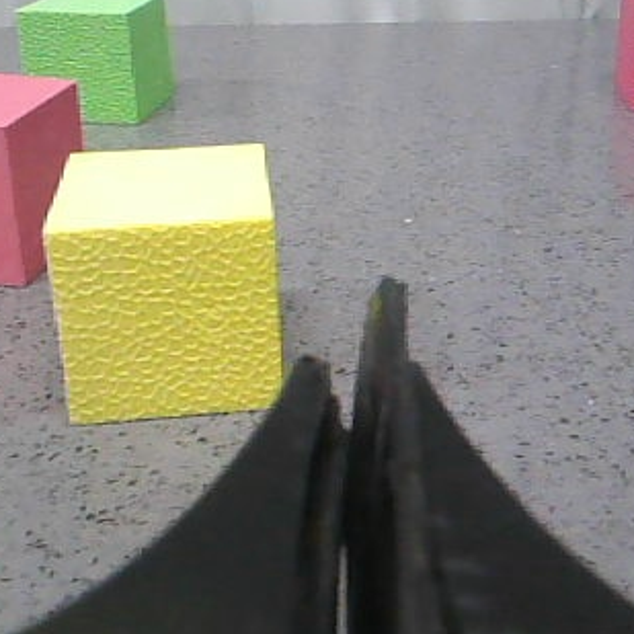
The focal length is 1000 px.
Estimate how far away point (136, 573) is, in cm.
7.3
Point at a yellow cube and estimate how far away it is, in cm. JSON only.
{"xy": [163, 257], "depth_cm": 26.7}
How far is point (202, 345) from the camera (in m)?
0.28
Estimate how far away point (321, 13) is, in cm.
78.0
